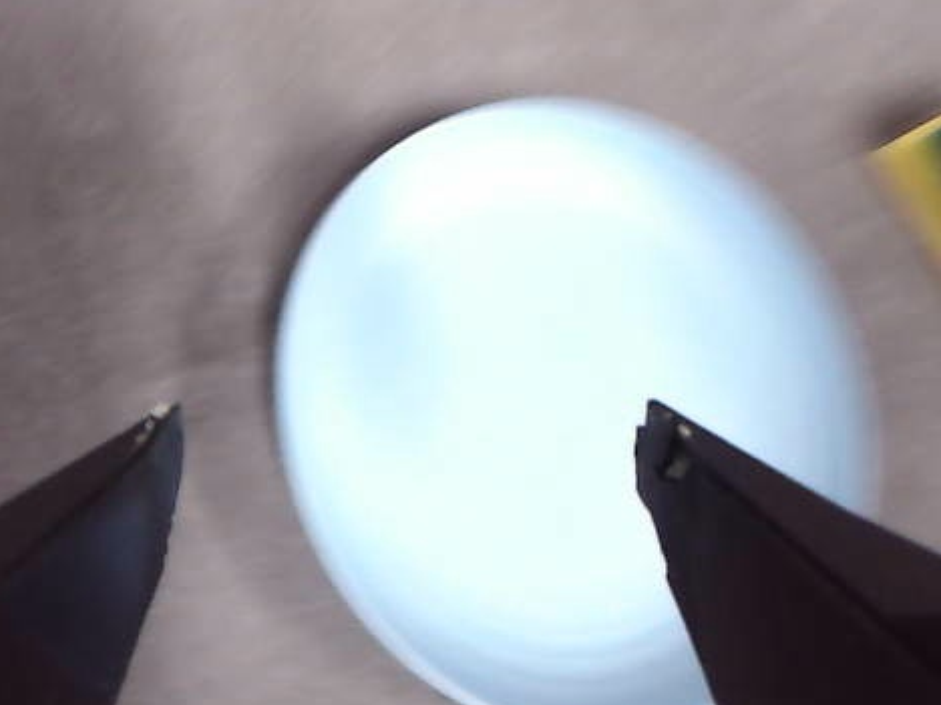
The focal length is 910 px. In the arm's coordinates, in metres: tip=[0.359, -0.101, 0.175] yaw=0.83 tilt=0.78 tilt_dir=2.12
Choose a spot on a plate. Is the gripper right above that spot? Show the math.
Plate: at (545, 264)
Going straight down, the gripper lands at: (276, 530)
Error right in the image: about 0.088 m
Error up in the image: about 0.090 m
Image right, in the arm's axes = (cos(yaw), sin(yaw)) = (cos(0.83), sin(0.83)) = (0.675, 0.738)
Image up, in the arm's axes = (-sin(yaw), cos(yaw)) = (-0.738, 0.675)
Move = error right * image right + error up * image up = 0.088 * (0.675, 0.738) + 0.090 * (-0.738, 0.675) = (-0.007, 0.126) m
Goal = tip + move = (0.359, -0.101) + (-0.007, 0.126) = (0.352, 0.025) m
Length of the move = sqrt((-0.007)^2 + 0.126^2) = 0.126 m
Lined up (within 0.02 m)? 0.126 >= 0.02, so no
